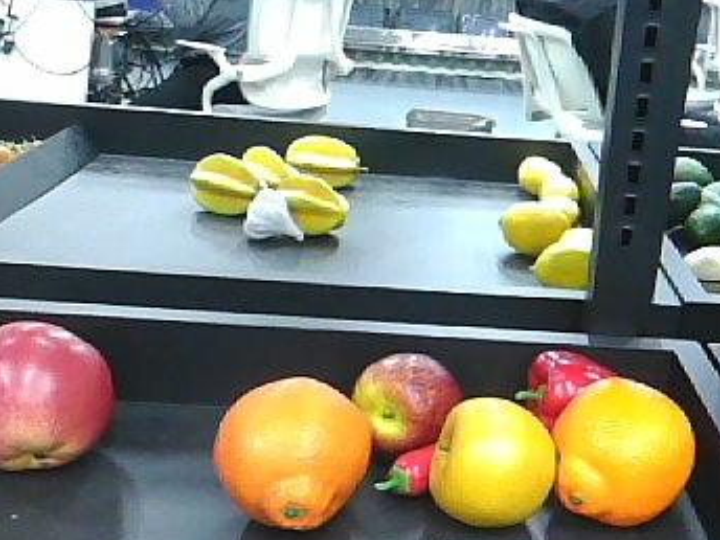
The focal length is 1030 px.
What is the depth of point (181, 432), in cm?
77.5
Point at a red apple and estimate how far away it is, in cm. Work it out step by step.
Pixel: (34, 392)
Endpoints: (34, 323), (34, 467)
Size in the image = 467 − 323 = 144 px
Physical size ≈ 9.5 cm
Depth = focal length × physical size / size in the image = 1030 × 9.5 / 144 = 68.0 cm
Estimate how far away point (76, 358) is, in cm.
68.5
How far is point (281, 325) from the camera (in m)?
0.797
